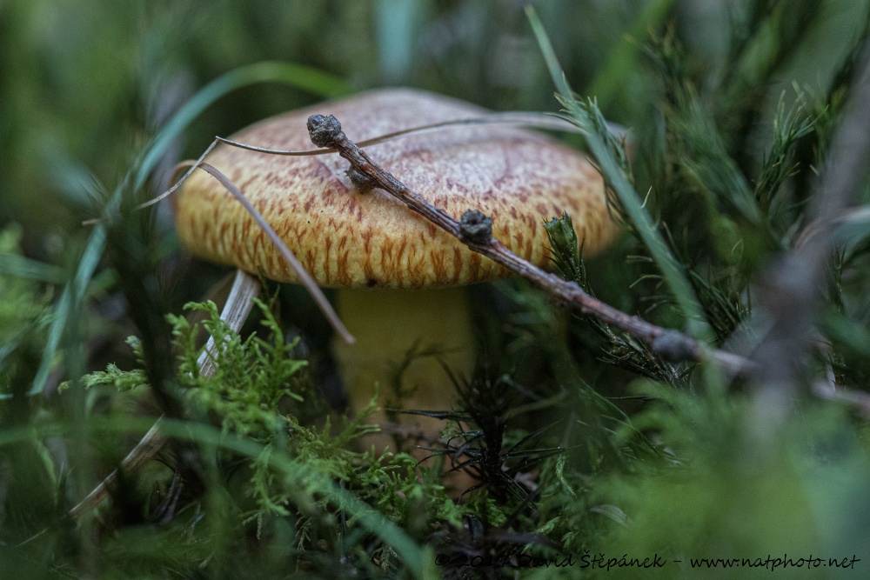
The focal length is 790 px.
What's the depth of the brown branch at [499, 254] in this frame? 107mm.
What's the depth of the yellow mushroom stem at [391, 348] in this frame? 140mm.
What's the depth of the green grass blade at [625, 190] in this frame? 116mm.
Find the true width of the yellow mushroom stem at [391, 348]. 25mm.
